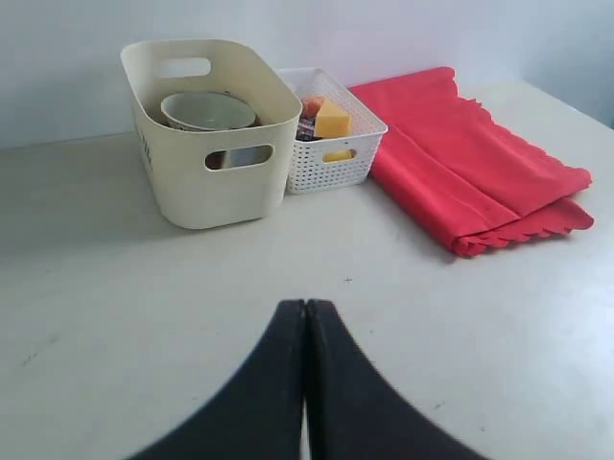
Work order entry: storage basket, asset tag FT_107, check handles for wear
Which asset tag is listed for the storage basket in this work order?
FT_107
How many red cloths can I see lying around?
There appears to be one folded red cloth.
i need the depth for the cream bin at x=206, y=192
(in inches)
20.6 inches
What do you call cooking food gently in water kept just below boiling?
Simmering
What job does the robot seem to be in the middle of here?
Possibly sorting or picking up household items
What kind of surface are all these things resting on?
They are resting on a plain, pale, smooth surface.
